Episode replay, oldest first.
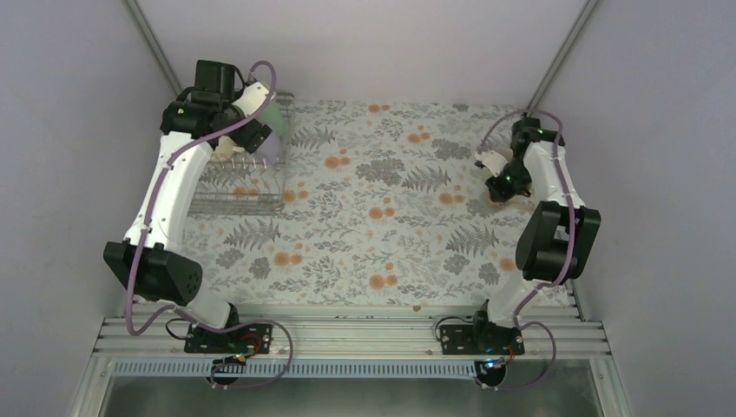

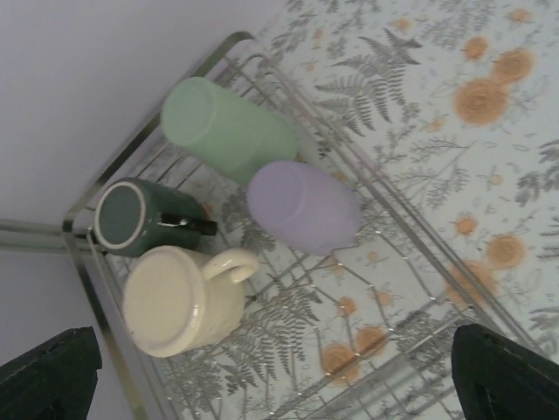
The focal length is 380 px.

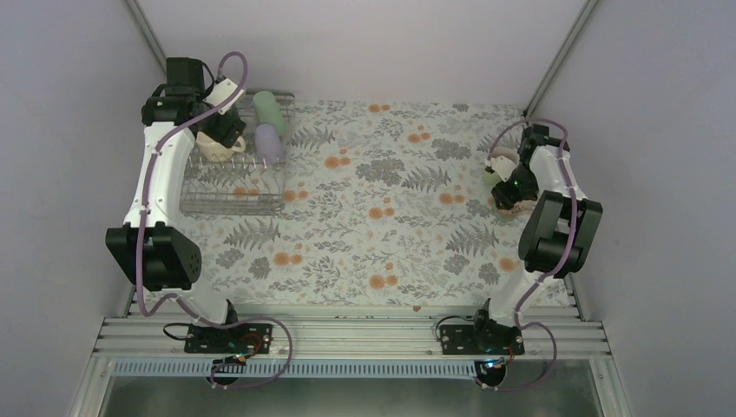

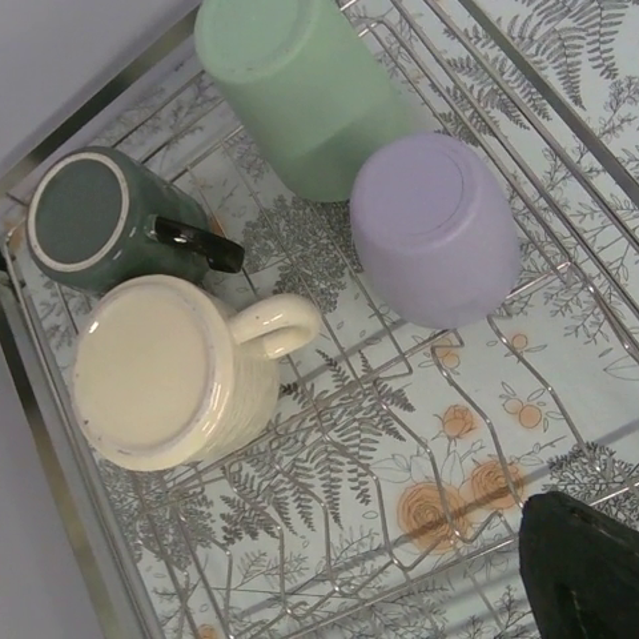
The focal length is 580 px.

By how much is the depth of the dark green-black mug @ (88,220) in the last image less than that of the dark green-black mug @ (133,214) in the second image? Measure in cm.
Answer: 5.9
